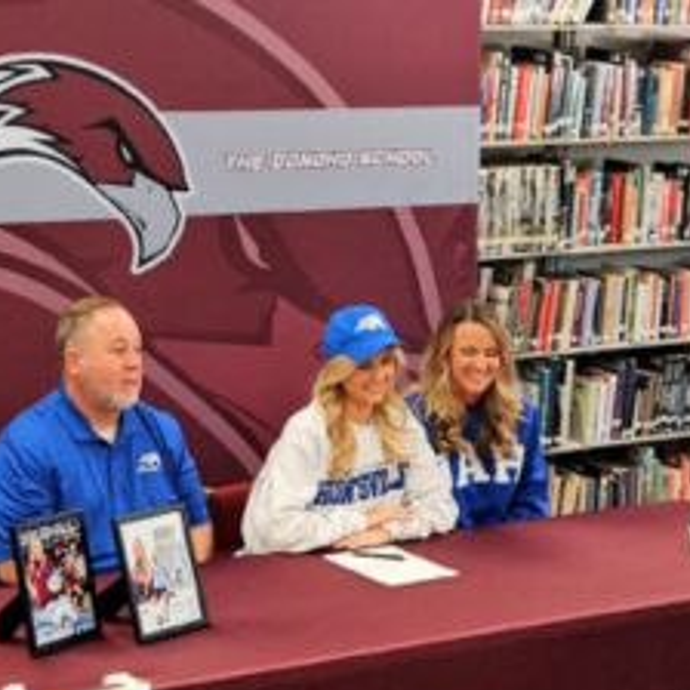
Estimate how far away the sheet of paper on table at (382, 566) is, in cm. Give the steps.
Opposite edges: (324, 556), (458, 572)
Physical size: about 30.1 cm
Size in pixels = sqrt((458 - 324)^2 + (572 - 556)^2) = 135 px
Focal length: about 2010 px
Depth = focal length * physical size / size in pixels = 2010 * 30.1 / 135 = 448.2 cm
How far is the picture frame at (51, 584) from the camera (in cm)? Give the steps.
Opposite edges: (44, 517), (66, 645)
Physical size: about 24.8 cm
Size in pixels = sqrt((66 - 44)^2 + (645 - 517)^2) = 130 px
Depth = focal length * physical size / size in pixels = 2010 * 24.8 / 130 = 383.4 cm
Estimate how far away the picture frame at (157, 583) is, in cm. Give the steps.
Opposite edges: (149, 511), (172, 637)
Physical size: about 25.1 cm
Size in pixels = sqrt((172 - 149)^2 + (637 - 511)^2) = 128 px
Depth = focal length * physical size / size in pixels = 2010 * 25.1 / 128 = 394.1 cm
